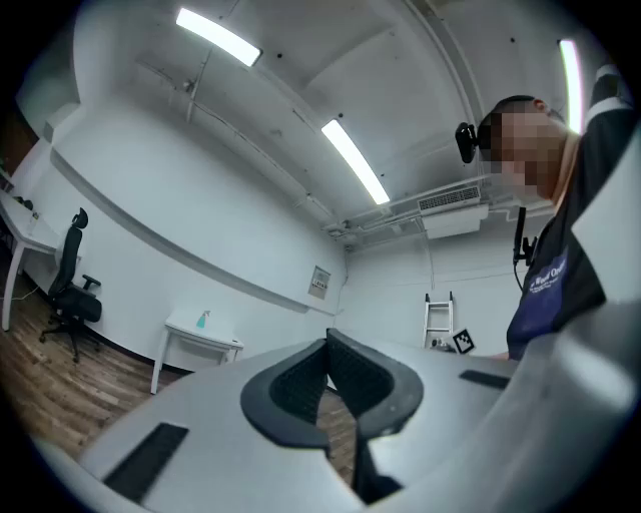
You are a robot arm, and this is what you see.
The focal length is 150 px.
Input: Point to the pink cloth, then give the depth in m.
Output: No pink cloth in view
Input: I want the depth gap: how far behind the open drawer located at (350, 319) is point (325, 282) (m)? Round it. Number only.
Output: Not in the image
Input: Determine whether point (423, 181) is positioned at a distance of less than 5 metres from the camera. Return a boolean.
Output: True
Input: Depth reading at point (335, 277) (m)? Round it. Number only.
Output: 3.2
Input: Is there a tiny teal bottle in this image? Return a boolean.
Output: True
